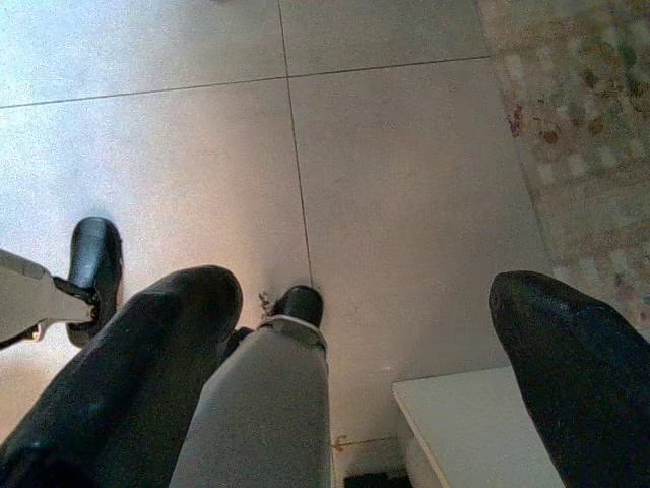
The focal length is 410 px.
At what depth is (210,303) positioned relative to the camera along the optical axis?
0.089 metres

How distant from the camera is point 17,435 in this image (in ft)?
0.177

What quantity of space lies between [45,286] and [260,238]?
26.4cm

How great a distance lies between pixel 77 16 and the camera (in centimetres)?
56.8

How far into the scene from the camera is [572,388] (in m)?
0.070

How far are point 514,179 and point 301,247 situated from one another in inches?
13.11

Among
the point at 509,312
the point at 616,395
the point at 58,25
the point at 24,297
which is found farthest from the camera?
the point at 58,25

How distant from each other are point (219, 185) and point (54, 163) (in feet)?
0.763

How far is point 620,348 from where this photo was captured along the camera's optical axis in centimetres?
6.4

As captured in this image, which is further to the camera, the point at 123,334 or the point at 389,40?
the point at 389,40

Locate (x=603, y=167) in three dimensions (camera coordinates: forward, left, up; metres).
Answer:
(0.621, -0.421, 0.111)

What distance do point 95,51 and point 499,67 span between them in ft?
1.903

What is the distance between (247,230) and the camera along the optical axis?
0.586 metres

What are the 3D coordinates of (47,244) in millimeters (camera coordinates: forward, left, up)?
(577, 395, -6)

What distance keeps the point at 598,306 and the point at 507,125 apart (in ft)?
1.996

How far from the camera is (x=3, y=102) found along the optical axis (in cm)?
56.5

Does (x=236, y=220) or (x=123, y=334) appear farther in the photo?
(x=236, y=220)

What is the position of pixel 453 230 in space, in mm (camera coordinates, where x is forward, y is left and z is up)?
(603, -187, 15)

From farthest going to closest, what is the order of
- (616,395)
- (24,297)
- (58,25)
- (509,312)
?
(58,25)
(24,297)
(509,312)
(616,395)

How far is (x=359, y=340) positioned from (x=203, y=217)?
28.5 centimetres

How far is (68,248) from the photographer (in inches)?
22.78

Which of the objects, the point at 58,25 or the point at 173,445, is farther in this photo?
the point at 58,25

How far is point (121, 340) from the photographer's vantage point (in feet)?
0.211
